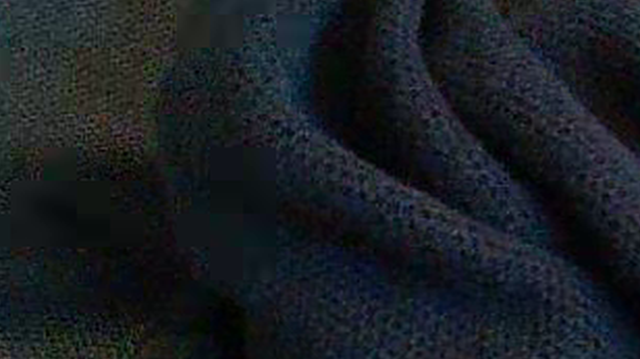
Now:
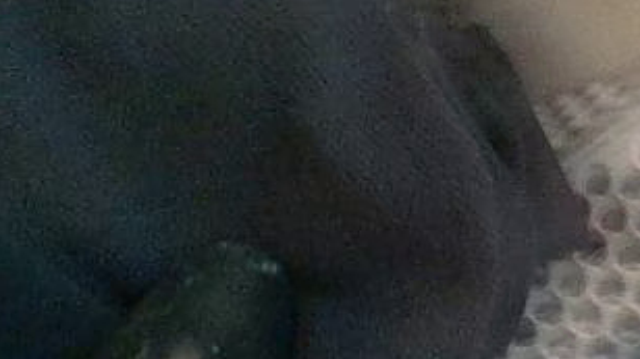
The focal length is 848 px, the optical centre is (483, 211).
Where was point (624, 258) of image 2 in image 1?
out of view
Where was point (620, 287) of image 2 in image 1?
out of view
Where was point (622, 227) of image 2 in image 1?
out of view
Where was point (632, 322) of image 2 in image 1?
out of view
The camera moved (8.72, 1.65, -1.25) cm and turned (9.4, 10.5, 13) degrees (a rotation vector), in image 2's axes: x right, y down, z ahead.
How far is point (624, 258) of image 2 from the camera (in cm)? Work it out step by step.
Same point in image 1: out of view, so can't triangulate
Depth by eye ≈ 14.4 cm
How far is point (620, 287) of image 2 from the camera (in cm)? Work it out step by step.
Same point in image 1: out of view, so can't triangulate
Depth by eye ≈ 14.3 cm
